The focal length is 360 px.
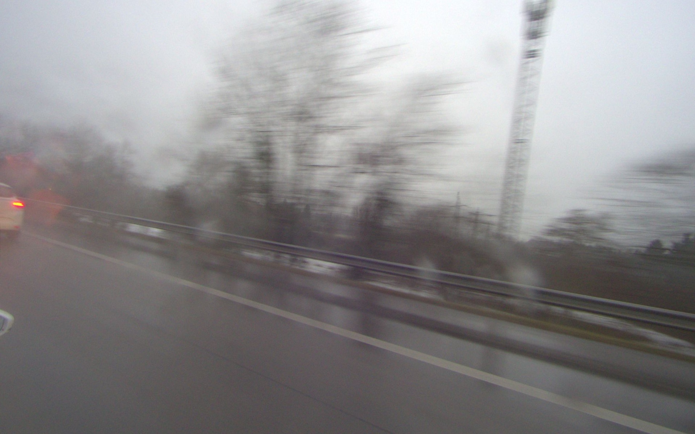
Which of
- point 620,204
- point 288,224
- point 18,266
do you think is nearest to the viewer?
point 18,266

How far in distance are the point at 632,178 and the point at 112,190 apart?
3298 centimetres

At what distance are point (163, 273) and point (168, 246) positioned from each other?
6778 mm

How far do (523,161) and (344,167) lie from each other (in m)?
6.56

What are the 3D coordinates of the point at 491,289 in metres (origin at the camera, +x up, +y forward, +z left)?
(-1.39, 8.18, -3.26)

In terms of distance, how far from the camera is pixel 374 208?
1403cm

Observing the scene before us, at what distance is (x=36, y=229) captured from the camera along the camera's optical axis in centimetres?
904

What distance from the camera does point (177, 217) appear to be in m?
19.9

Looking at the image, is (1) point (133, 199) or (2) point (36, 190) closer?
(2) point (36, 190)

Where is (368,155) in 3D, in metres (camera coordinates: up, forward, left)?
(3.02, 15.72, -0.84)

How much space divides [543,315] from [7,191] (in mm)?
14524

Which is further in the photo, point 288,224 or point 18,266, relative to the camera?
point 288,224

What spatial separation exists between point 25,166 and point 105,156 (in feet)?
102

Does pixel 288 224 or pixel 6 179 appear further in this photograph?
pixel 288 224

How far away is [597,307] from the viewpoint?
7153mm

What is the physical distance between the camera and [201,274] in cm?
1372

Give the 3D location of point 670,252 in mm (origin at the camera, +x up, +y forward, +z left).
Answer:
(-1031, 14670, -13193)

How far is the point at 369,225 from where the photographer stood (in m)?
14.8

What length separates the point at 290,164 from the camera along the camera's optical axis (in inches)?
727

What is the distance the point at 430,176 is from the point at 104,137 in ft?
104

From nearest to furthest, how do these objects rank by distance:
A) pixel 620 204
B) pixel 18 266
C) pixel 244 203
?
pixel 18 266 < pixel 620 204 < pixel 244 203

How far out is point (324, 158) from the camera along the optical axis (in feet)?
54.3

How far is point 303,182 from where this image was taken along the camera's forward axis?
1624cm
